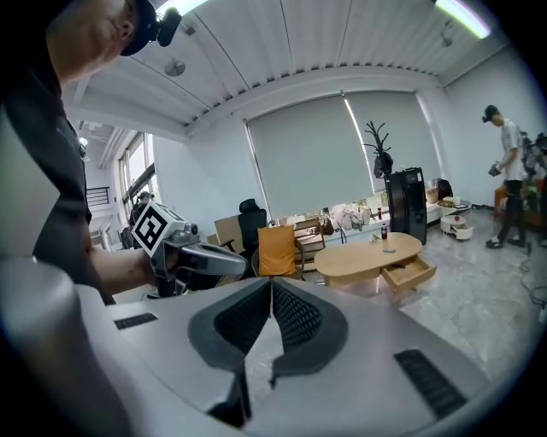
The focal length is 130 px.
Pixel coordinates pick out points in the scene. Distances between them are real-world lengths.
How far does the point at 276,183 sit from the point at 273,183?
4.3 centimetres

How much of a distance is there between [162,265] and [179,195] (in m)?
2.86

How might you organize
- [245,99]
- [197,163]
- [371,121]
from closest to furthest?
[371,121] < [245,99] < [197,163]

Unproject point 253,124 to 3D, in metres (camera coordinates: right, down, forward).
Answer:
(-0.371, -1.599, 1.973)

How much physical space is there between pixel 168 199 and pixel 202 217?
1.08 metres

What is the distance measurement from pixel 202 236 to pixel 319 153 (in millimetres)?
2602

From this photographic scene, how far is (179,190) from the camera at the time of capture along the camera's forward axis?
229.7cm

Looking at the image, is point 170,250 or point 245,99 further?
point 245,99

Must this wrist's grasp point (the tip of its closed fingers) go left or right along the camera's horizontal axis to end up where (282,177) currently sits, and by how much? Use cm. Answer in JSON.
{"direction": "right", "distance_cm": 13.6}

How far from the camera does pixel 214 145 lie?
1.97 metres

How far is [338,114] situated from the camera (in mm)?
1651

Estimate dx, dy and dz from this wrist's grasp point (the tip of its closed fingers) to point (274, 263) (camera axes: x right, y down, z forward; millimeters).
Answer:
(9, 424, 1118)

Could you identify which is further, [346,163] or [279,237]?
[346,163]

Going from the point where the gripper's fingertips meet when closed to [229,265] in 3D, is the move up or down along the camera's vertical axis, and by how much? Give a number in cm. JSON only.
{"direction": "down", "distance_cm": 2.5}

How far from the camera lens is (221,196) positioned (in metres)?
2.10

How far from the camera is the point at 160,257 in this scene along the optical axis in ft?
0.50

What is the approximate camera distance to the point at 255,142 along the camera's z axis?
2.03 metres

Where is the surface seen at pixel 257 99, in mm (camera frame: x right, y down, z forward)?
(-270, -1855, 1643)

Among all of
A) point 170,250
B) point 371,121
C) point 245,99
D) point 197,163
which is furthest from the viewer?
point 197,163

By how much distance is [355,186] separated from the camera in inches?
72.19

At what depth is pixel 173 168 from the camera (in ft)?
7.35

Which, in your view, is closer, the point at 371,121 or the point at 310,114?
the point at 371,121

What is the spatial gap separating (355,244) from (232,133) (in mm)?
2366

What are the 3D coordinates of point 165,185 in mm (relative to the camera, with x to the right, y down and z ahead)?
(-2481, -671, 2378)

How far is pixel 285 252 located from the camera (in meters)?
1.26

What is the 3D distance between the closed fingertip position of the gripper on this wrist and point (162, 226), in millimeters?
172

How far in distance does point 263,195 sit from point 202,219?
49.96 inches
